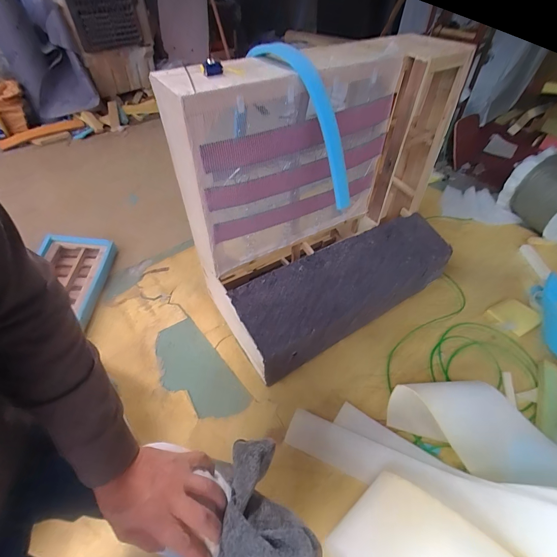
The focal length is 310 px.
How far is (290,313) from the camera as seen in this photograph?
128.7 cm

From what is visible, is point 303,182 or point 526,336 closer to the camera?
point 303,182

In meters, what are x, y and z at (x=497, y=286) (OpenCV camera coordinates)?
(1.094, 0.039, 1.570)

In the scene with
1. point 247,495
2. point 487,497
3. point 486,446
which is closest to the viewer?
point 247,495

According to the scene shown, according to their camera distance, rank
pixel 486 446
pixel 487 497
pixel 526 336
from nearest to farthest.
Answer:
1. pixel 487 497
2. pixel 486 446
3. pixel 526 336

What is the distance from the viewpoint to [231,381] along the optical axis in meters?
1.39

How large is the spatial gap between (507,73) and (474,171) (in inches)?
23.48

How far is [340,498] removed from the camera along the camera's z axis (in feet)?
3.51

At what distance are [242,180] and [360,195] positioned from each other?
590 mm

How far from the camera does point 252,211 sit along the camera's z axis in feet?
3.83

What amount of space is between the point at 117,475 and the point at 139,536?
75 mm

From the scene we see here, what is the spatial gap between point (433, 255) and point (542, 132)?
1521mm

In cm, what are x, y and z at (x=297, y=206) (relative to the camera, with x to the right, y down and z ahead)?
(7.5, -29.2, 126.8)

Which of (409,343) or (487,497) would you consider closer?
(487,497)

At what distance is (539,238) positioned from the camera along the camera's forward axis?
170.1 cm

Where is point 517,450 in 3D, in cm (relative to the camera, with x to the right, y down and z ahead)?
(77.2, 55.3, 101.5)

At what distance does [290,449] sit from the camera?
1.17 m

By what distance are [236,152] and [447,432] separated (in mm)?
1214

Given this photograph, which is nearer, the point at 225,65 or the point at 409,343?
the point at 225,65

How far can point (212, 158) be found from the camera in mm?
1003

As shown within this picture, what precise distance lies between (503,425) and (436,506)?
1.327 feet

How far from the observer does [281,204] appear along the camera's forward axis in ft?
3.99

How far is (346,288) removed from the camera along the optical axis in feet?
4.55
